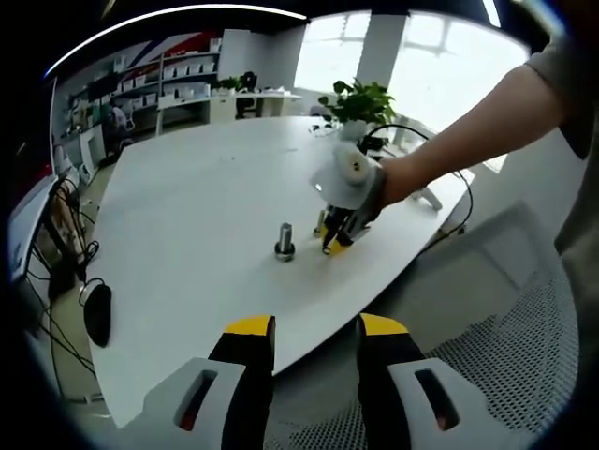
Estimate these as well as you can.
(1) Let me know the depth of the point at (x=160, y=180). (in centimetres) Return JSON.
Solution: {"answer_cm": 46.1}
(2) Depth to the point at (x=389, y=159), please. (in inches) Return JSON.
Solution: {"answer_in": 10.0}
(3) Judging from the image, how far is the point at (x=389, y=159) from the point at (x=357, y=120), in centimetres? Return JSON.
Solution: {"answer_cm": 82.4}
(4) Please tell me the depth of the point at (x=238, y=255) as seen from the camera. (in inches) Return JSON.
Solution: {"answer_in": 13.0}
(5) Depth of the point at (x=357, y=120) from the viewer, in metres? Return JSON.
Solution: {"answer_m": 0.919}
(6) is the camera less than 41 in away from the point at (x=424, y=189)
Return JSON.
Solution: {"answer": true}
